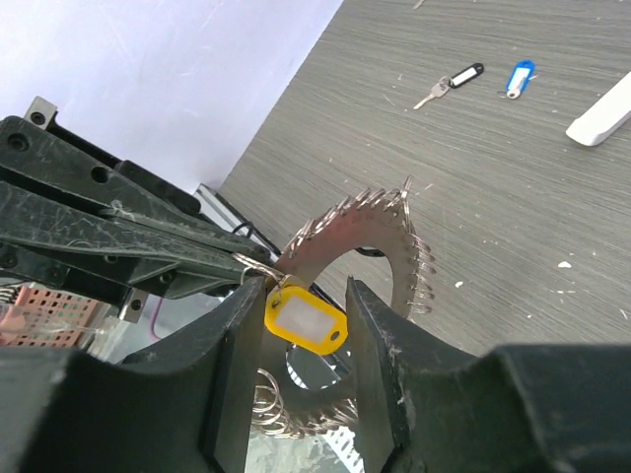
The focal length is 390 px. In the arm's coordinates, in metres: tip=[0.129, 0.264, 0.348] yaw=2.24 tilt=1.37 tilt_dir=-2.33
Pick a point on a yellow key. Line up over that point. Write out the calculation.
Yellow key: at (306, 323)
Spot straight below the gripper: (500, 373)
Gap right in the image ≈ -0.019 m
Gap up in the image ≈ -0.006 m, after correcting for the viewing angle (in raw pixels, the point is above the landing spot)
Image right, in the arm's axes = (cos(yaw), sin(yaw)) = (cos(2.24), sin(2.24)) = (-0.620, 0.784)
Image up, in the arm's axes = (-sin(yaw), cos(yaw)) = (-0.784, -0.620)
Move = gap right × image right + gap up × image up = -0.019 × (-0.620, 0.784) + (-0.006) × (-0.784, -0.620) = (0.016, -0.011) m
Goal = tip + move = (0.129, 0.264) + (0.016, -0.011) = (0.145, 0.253) m
Distance to move = √(0.016² + (-0.011)²) = 0.019 m
Lined up before the move (within 0.02 m)? 0.019 < 0.02, so yes
